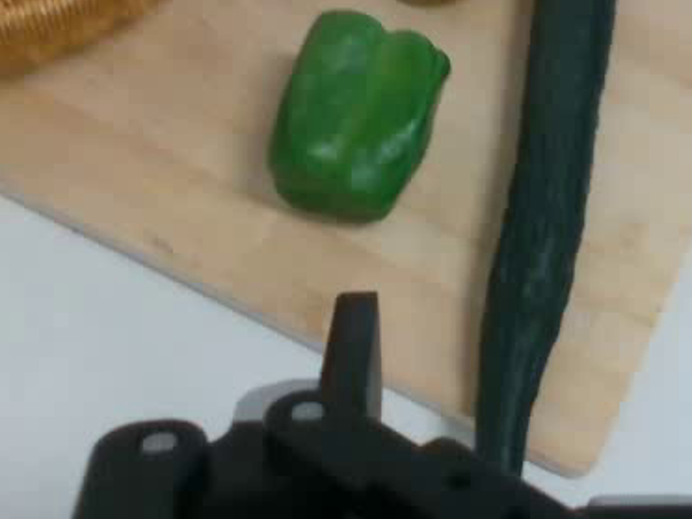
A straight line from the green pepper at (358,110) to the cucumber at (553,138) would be 3 in long.
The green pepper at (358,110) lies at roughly 18 in from the camera.
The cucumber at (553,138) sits 19 in from the camera.
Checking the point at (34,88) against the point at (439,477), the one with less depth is the point at (439,477).
